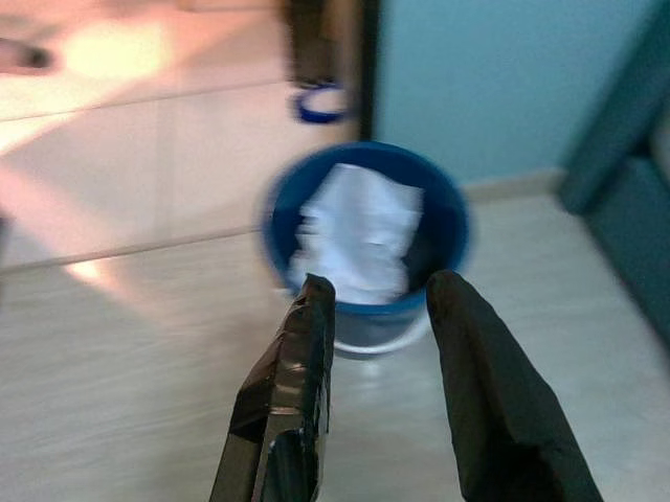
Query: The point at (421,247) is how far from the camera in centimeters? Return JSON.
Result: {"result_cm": 69.8}
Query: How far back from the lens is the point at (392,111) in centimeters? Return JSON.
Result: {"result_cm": 68.2}
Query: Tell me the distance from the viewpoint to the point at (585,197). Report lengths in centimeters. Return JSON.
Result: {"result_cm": 86.6}
